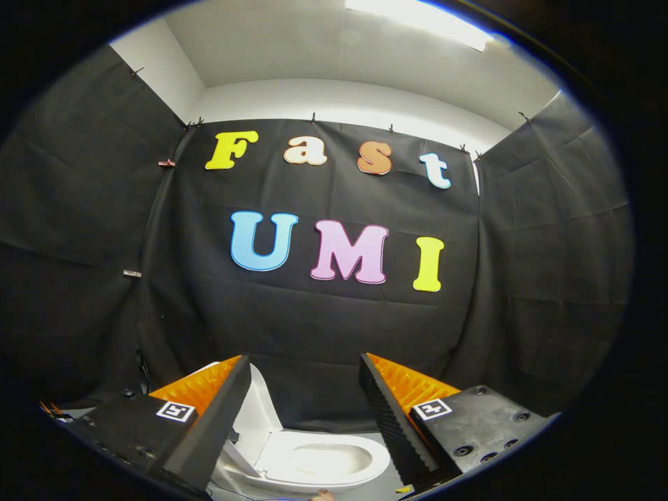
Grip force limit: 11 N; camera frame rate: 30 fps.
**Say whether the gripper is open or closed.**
The gripper is open.

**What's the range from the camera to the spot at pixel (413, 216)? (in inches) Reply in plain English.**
The spot at pixel (413, 216) appears at a camera distance of 48.5 in.

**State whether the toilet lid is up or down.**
The toilet lid is up.

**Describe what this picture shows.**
A fisheye view shows a two-jaw gripper in front of a white toilet, with black cloth behind it carrying colourful letters that spell "Fast UMI".

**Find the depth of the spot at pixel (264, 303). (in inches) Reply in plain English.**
From where the picture was taken, the spot at pixel (264, 303) is about 37.5 in away.

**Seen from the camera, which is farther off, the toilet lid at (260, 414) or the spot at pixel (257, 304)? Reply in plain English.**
Comparing how far the toilet lid at (260, 414) and the spot at pixel (257, 304) are from the camera, the farther is the spot at pixel (257, 304).

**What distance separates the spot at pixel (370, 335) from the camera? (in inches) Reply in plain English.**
From the lens, the spot at pixel (370, 335) is about 38.7 in away.

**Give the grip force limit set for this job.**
11 N

